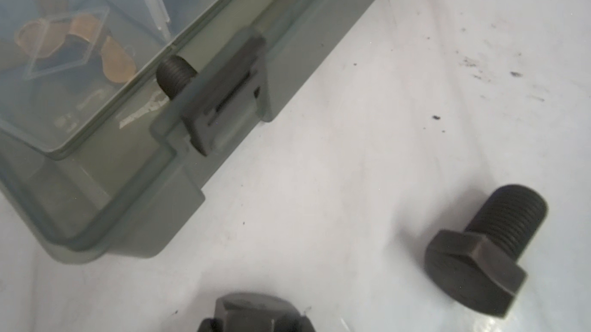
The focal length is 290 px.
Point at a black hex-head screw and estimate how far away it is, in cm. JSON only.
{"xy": [471, 267], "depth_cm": 8.1}
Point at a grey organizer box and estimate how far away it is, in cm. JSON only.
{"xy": [79, 138], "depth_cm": 12.3}
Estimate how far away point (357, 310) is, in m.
0.099
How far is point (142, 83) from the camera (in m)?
0.134
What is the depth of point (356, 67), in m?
0.132
